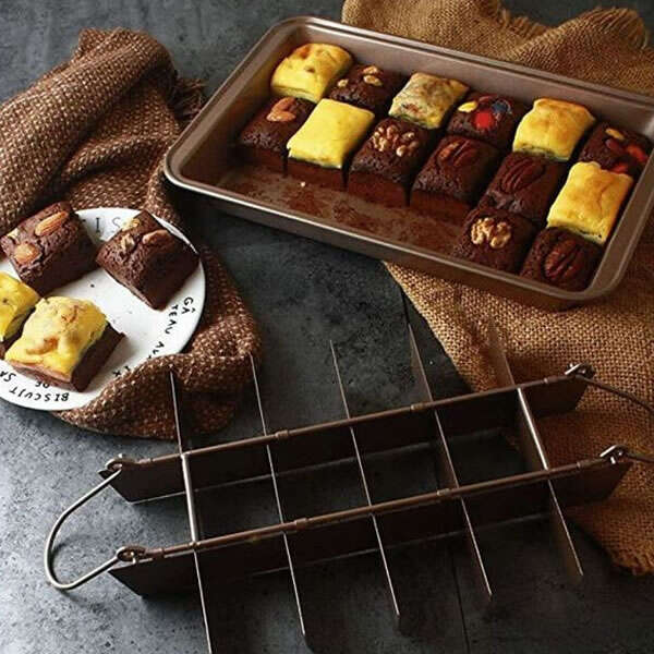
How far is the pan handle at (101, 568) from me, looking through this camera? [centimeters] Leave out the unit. 83.1
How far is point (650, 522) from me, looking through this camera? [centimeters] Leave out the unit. 85.6
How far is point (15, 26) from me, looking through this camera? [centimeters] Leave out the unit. 119.8
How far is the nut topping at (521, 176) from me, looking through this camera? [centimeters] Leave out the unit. 99.1
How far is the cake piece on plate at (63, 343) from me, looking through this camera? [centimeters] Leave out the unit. 91.2
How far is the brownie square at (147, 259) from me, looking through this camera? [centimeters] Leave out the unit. 95.5
